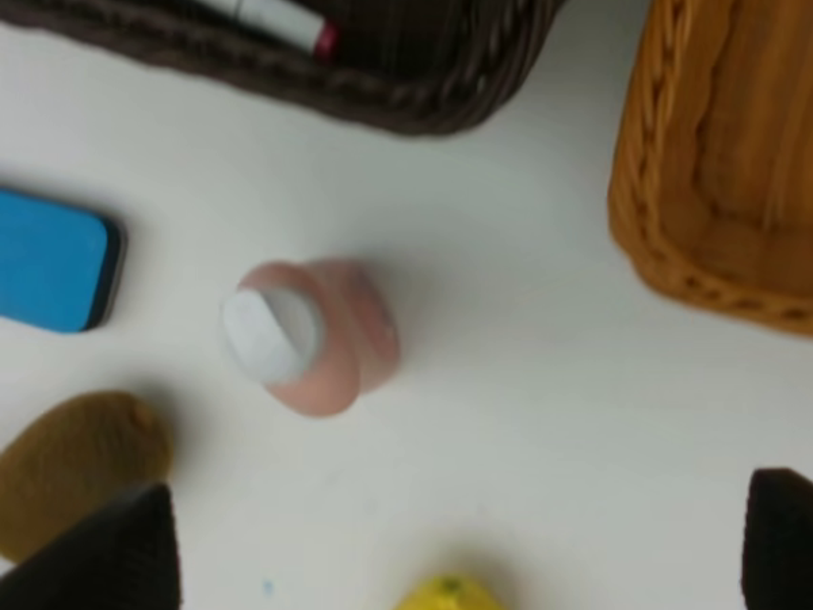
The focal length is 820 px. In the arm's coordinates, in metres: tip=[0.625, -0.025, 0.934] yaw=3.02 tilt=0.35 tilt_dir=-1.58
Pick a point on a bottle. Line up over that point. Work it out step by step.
Bottle: pixel (346, 358)
Where the gripper would land: (467, 360)
Offset right in the picture: about -0.038 m
Offset up in the picture: about 0.011 m
Picture right, in the arm's axes = (cos(yaw), sin(yaw)) = (cos(3.02), sin(3.02)) = (-0.993, 0.121)
Picture up, in the arm's axes = (-sin(yaw), cos(yaw)) = (-0.121, -0.993)
Move = offset right * picture right + offset up * picture up = -0.038 * (-0.993, 0.121) + 0.011 * (-0.121, -0.993) = (0.036, -0.016) m
Goal = tip + move = (0.625, -0.025) + (0.036, -0.016) = (0.661, -0.041) m
Distance to move = sqrt(0.036^2 + (-0.016)^2) = 0.039 m
Already lined up (within 0.02 m)? 0.039 >= 0.02, so no
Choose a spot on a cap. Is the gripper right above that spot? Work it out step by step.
Cap: pixel (268, 330)
Where the gripper would land: (467, 360)
Offset right in the picture: about -0.055 m
Offset up in the picture: about 0.020 m
Picture right, in the arm's axes = (cos(yaw), sin(yaw)) = (cos(3.02), sin(3.02)) = (-0.993, 0.121)
Picture up, in the arm's axes = (-sin(yaw), cos(yaw)) = (-0.121, -0.993)
Move = offset right * picture right + offset up * picture up = -0.055 * (-0.993, 0.121) + 0.020 * (-0.121, -0.993) = (0.052, -0.027) m
Goal = tip + move = (0.625, -0.025) + (0.052, -0.027) = (0.677, -0.052) m
Distance to move = sqrt(0.052^2 + (-0.027)^2) = 0.059 m
Lined up (within 0.02 m)? 0.059 >= 0.02, so no
